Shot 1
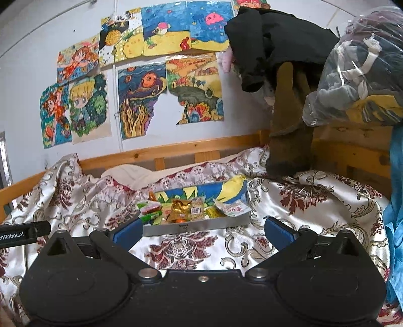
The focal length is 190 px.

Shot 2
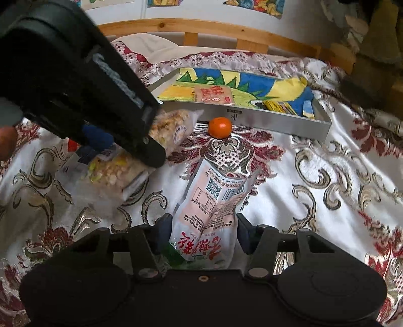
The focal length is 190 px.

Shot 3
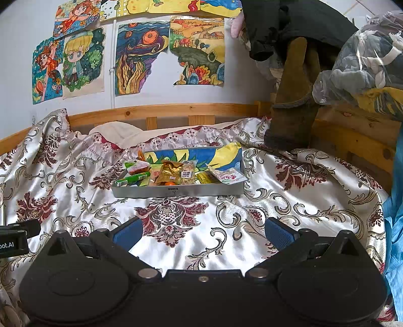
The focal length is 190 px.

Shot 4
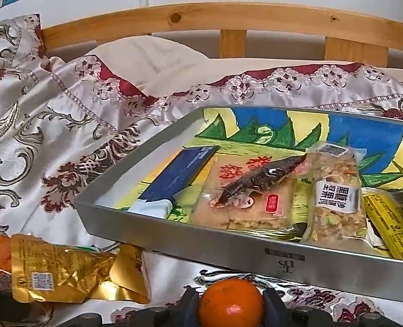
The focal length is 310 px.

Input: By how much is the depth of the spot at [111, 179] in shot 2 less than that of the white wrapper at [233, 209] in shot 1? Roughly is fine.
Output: 0.34 m
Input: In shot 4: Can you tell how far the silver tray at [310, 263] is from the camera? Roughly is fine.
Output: Roughly 0.16 m
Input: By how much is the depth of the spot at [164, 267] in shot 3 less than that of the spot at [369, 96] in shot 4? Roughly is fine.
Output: 0.14 m
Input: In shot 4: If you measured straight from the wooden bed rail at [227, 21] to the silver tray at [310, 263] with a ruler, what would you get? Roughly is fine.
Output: Roughly 0.49 m
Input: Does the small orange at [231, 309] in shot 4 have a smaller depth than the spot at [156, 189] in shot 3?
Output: Yes
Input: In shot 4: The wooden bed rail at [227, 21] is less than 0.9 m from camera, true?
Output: Yes
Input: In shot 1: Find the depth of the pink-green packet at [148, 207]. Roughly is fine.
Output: Roughly 0.60 m
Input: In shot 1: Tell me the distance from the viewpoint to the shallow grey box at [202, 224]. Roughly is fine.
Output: Roughly 0.46 m
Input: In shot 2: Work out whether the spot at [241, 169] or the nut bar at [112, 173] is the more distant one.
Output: The spot at [241, 169]
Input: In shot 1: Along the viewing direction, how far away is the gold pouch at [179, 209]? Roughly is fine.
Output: Roughly 0.53 m
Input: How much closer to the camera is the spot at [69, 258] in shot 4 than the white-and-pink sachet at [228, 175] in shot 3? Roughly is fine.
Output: 0.25 m
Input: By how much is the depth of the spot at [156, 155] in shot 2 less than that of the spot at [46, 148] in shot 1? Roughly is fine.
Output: 0.70 m
